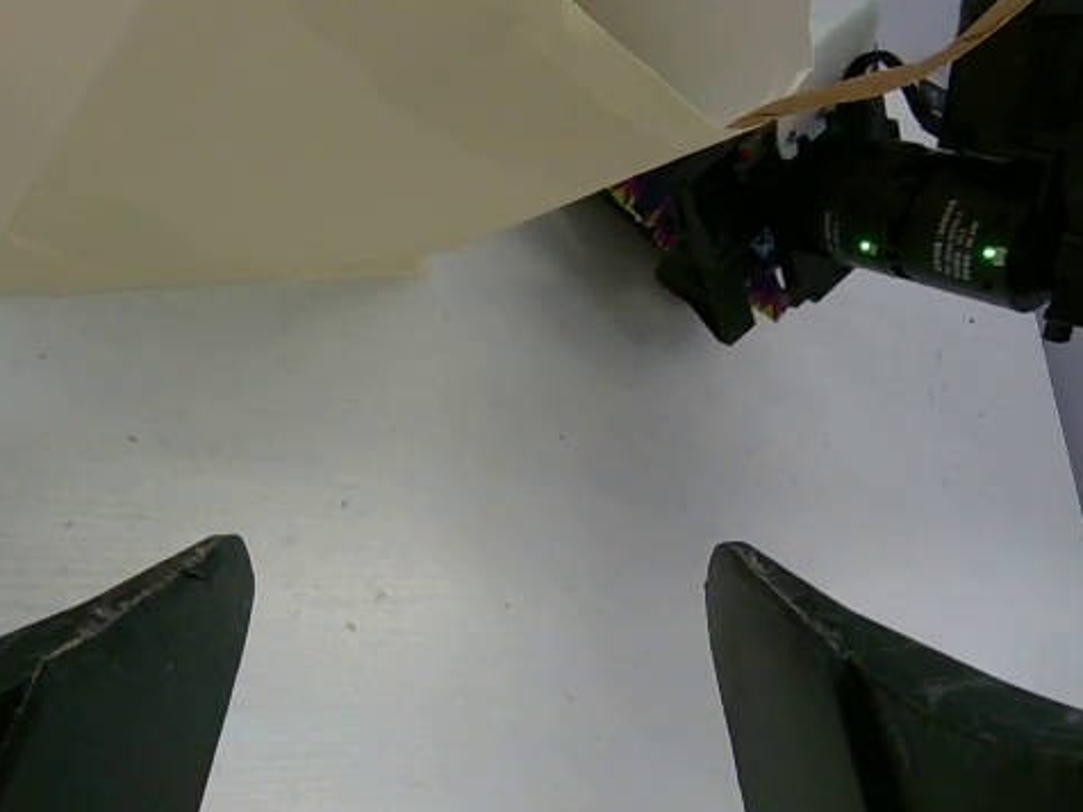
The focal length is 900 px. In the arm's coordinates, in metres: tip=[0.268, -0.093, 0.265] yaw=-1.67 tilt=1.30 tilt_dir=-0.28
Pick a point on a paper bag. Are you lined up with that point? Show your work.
Paper bag: pixel (187, 92)
Spot straight below the gripper: (149, 694)
Gap right in the image ≈ -0.044 m (measured parallel to the ground, though from here the point appears right of the landing spot)
Gap up in the image ≈ 0.144 m
Image right, in the arm's axes = (cos(yaw), sin(yaw)) = (cos(-1.67), sin(-1.67)) = (-0.099, -0.995)
Image up, in the arm's axes = (-sin(yaw), cos(yaw)) = (0.995, -0.099)
Move = gap right * image right + gap up * image up = -0.044 * (-0.099, -0.995) + 0.144 * (0.995, -0.099) = (0.148, 0.030) m
Goal = tip + move = (0.268, -0.093) + (0.148, 0.030) = (0.416, -0.063) m
Distance to move = sqrt(0.148^2 + 0.030^2) = 0.151 m
Lined up (within 0.02 m)? 0.151 >= 0.02, so no
